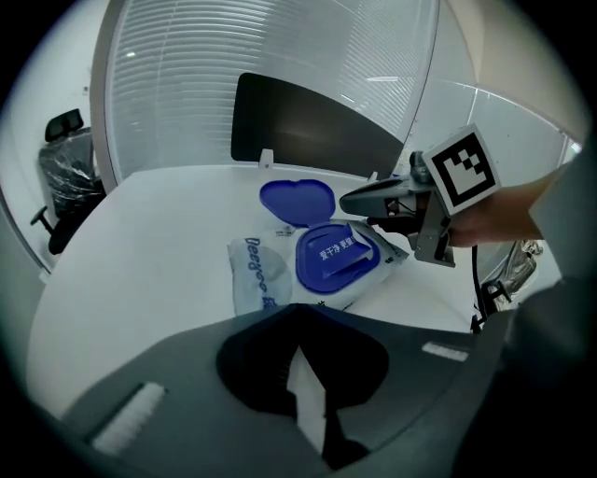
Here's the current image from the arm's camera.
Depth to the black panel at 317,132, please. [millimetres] 364 millimetres.
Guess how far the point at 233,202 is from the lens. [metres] 0.218 metres.
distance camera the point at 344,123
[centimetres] 37.4 centimetres.
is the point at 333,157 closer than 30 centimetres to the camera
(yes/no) No.
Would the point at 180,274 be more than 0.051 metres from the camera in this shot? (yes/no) Yes.
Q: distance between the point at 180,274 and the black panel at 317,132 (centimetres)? 46.7 centimetres.
